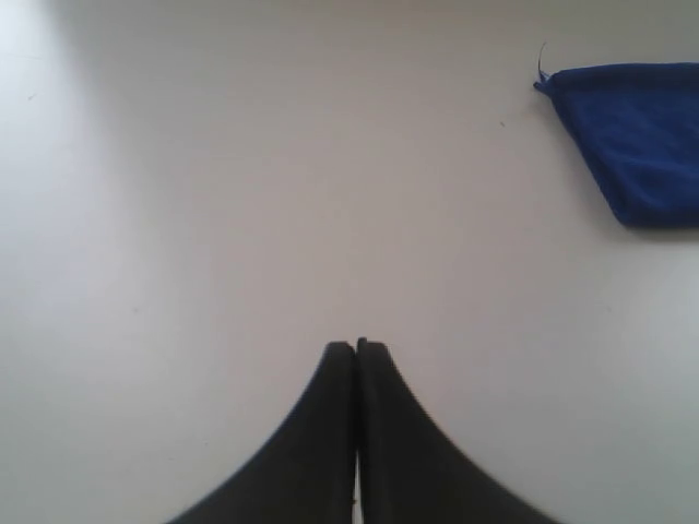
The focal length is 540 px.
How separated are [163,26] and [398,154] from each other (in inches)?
11.84

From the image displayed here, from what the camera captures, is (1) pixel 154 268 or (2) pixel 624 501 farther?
(1) pixel 154 268

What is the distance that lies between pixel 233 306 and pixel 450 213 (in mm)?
140

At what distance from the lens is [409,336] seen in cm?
26.4

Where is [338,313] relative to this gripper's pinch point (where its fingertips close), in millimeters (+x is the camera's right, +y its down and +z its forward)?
(-7, 8, 155)

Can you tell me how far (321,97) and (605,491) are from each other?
0.324 metres

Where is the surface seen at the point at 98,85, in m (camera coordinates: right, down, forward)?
(-0.203, -0.123, 0.442)

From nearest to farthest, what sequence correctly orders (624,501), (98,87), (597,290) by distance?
(624,501)
(597,290)
(98,87)

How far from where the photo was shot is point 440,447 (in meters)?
0.077

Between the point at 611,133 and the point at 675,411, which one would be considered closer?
the point at 675,411

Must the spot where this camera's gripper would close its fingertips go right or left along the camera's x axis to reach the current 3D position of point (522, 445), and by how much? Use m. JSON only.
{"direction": "right", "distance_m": 0.071}

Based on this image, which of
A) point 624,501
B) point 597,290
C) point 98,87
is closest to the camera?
point 624,501

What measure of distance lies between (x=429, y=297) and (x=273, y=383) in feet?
0.300

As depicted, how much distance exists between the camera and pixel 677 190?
12.66 inches

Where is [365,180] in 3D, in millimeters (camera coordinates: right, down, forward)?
(11, -37, 351)

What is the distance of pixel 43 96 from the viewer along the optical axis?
431 millimetres

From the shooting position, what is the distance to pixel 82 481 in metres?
0.219

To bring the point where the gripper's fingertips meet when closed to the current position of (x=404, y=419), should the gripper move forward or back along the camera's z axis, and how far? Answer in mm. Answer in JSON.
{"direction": "back", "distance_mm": 36}

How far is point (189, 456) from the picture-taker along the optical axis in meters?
0.225

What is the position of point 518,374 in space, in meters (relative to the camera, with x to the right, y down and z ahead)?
(0.078, 0.064, 0.249)

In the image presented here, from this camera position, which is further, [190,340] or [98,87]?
[98,87]

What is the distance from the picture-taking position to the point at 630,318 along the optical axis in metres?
0.272

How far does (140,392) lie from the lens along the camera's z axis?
0.807ft

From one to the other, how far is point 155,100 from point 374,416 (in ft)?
1.300

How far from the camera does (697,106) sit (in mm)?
387

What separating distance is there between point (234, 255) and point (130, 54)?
0.920ft

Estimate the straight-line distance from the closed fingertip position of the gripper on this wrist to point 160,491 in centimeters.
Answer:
14.1
